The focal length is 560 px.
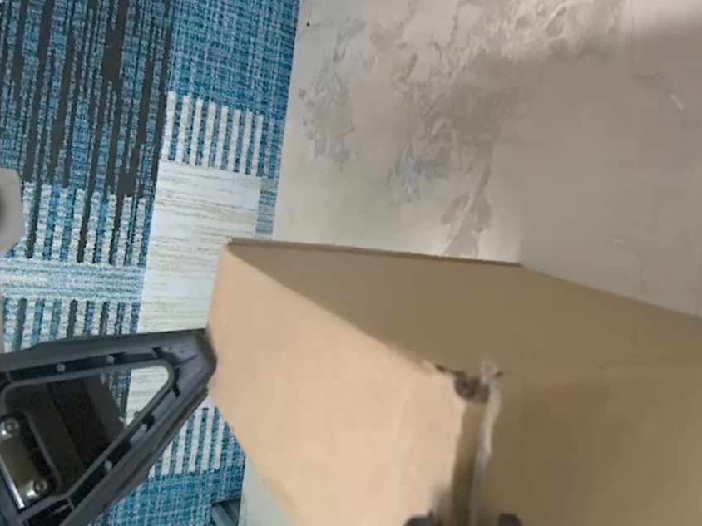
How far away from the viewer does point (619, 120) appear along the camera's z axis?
23.9 cm

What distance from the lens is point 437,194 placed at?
36.3 centimetres

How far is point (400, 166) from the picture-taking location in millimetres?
407

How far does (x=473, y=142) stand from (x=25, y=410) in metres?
0.244

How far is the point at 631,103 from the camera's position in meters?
0.234

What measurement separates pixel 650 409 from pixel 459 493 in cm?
4.9

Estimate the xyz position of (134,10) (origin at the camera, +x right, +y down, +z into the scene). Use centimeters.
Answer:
(-21.6, -24.7, 62.7)

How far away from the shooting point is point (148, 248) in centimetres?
65.6

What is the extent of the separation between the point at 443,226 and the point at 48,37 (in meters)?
0.458

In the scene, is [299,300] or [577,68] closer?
[299,300]

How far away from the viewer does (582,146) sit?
25.8cm

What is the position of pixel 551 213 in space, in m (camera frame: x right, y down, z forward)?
(0.103, -0.024, 0.274)

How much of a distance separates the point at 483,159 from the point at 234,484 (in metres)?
0.543

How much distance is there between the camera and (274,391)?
162mm

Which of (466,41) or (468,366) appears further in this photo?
(466,41)

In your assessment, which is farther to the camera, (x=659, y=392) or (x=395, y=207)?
(x=395, y=207)

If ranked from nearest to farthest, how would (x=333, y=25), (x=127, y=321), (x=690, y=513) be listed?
(x=690, y=513) < (x=333, y=25) < (x=127, y=321)

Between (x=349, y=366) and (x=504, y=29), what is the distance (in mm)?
258

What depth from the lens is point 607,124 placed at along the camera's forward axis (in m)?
0.245

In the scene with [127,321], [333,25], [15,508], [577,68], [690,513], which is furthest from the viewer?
[127,321]

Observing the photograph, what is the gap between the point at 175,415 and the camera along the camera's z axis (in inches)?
8.81

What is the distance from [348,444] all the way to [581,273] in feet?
0.572

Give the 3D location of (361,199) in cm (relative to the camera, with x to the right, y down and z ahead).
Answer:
(1.2, -4.8, 45.5)
